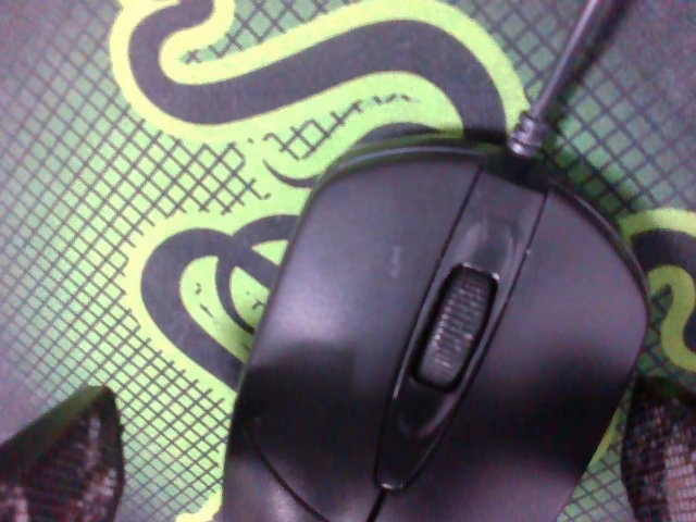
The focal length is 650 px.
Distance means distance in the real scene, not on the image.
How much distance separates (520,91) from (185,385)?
96 mm

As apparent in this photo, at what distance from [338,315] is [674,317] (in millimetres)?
61

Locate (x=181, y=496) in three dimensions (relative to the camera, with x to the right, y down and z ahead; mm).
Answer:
(-42, 58, 167)

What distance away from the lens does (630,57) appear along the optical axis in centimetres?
10.1

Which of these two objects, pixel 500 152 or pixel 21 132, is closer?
pixel 500 152

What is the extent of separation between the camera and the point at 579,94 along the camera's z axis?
10.5cm

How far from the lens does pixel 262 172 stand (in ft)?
0.402

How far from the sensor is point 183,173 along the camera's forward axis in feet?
0.414

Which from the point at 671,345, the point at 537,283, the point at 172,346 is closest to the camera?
the point at 537,283

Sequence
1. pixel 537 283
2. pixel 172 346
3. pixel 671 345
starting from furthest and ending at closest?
pixel 172 346
pixel 671 345
pixel 537 283

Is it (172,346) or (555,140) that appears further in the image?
(172,346)

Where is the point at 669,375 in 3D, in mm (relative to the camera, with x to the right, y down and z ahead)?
(60, 20, 122)

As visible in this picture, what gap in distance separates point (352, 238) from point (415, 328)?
0.056 ft

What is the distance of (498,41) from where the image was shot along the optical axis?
0.104 metres

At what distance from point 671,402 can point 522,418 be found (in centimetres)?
2.3

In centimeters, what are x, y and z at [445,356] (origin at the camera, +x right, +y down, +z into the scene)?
(1.5, 1.4, 9.9)

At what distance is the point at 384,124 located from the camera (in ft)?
0.372

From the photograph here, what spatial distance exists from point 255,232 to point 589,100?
0.211 feet

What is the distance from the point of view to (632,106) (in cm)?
10.4

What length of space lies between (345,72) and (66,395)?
0.105 meters

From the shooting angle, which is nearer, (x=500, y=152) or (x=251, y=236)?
(x=500, y=152)

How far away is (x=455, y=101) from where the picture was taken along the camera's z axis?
0.109m

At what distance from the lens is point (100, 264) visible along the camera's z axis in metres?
0.141
